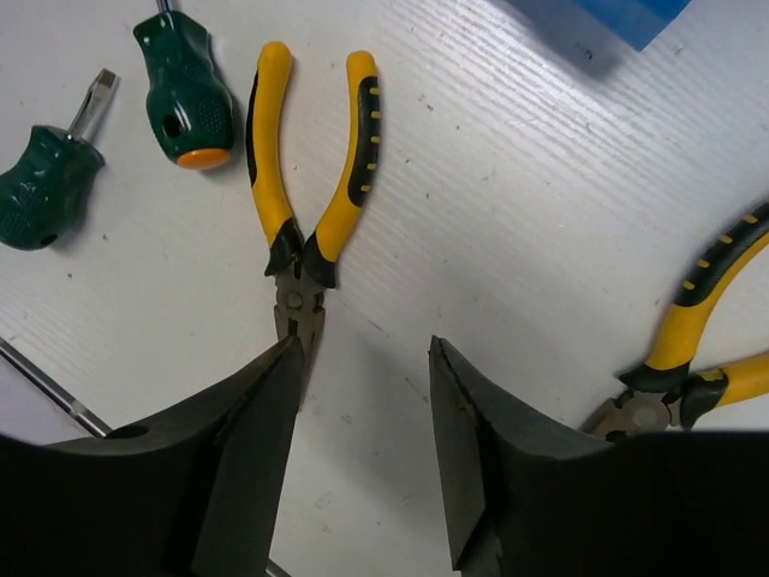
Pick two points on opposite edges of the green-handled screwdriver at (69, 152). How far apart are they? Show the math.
Actual size ≈ 9.2 cm
Endpoints: (7, 244), (116, 84)
Size in pixels = √((116 - 7)² + (244 - 84)²) = 194 px
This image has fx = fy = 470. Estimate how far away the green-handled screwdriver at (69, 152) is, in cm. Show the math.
Distance from the camera = focal length × actual size / size in pixels = 470 × 9.2 / 194 = 22.3 cm
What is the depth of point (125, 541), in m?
0.056
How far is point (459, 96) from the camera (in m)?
0.185
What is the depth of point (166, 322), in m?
0.246
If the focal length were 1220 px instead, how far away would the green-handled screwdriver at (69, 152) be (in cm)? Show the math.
Distance from the camera = focal length × actual size / size in pixels = 1220 × 9.2 / 194 = 57.9 cm
